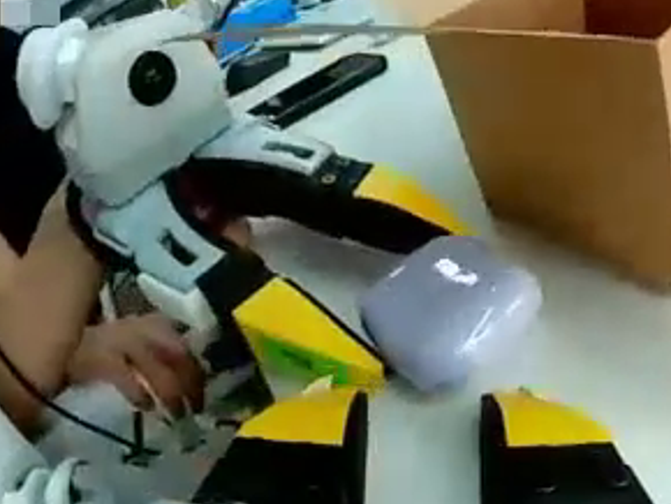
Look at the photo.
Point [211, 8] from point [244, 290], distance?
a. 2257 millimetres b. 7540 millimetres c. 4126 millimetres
a
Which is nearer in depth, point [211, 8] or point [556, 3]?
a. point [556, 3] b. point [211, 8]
a
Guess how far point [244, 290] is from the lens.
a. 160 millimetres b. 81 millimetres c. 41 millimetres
a
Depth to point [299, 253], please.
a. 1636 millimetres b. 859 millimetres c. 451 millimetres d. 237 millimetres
d
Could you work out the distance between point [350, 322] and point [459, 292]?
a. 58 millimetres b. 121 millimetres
a
